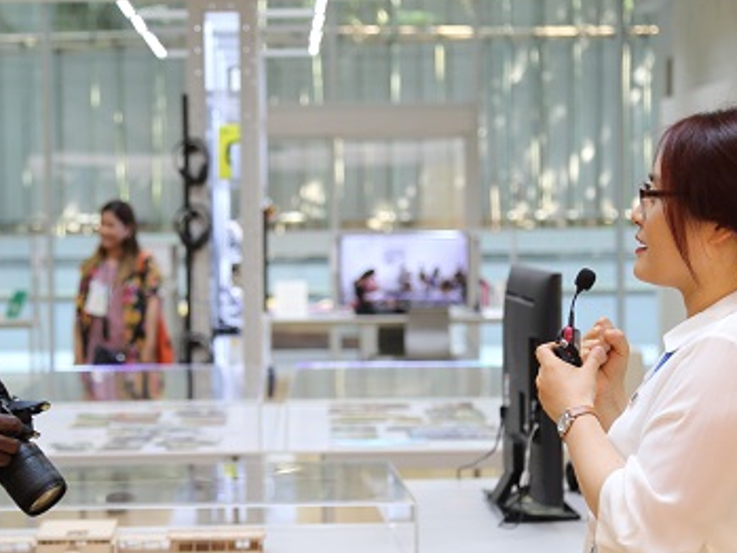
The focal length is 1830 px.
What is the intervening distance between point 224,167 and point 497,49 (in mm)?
9751

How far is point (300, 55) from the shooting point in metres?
16.7

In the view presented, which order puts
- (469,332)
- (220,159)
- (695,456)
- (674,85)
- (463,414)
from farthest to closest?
(674,85), (469,332), (220,159), (463,414), (695,456)

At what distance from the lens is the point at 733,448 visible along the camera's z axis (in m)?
2.16

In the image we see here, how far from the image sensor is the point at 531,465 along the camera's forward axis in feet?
14.2

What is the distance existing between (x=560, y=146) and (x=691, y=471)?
54.8 ft

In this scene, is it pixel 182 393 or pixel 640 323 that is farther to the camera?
pixel 640 323

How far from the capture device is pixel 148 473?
4273 millimetres

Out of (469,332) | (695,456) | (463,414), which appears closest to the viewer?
(695,456)

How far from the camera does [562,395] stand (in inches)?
92.3

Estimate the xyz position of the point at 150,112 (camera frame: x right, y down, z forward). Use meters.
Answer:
(-2.22, -1.67, 18.61)

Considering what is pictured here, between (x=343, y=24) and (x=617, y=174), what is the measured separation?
124 inches

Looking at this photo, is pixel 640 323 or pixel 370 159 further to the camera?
pixel 640 323

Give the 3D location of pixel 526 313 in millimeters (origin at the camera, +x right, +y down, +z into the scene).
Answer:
(379, 89, 4406)

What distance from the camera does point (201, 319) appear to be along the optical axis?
341 inches

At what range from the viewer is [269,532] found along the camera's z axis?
405 cm

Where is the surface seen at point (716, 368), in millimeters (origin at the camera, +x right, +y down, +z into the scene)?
(412, 109, 2185)

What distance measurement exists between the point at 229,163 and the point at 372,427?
129 inches

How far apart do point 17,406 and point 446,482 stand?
2.81 metres

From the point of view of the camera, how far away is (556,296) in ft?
14.3

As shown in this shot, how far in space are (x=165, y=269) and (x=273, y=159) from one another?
3.23m

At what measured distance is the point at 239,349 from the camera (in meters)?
9.37

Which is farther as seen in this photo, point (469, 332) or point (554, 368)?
point (469, 332)
